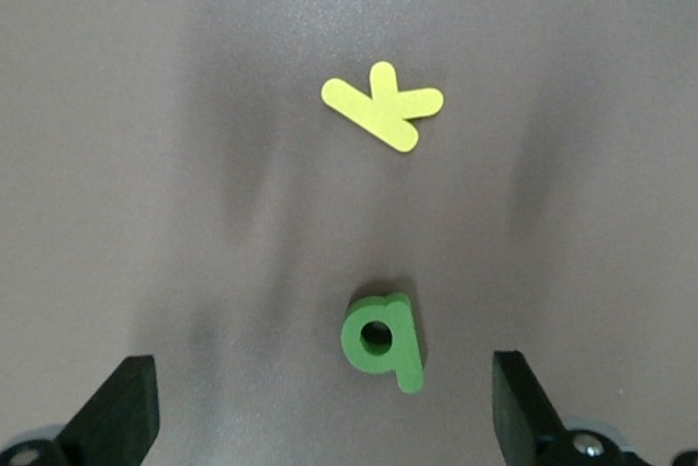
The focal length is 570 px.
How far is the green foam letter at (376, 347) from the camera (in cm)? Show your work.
Actual size ≈ 2.4 cm
Edge pixels: (345, 353), (417, 340)
Apparent size = √((417 − 345)² + (353 − 340)²) = 73 px
Depth = focal length × actual size ÷ apparent size = 570 × 2.4 ÷ 73 = 18.7 cm
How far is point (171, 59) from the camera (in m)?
0.180
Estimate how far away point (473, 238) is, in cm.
18.7
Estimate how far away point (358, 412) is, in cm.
19.5
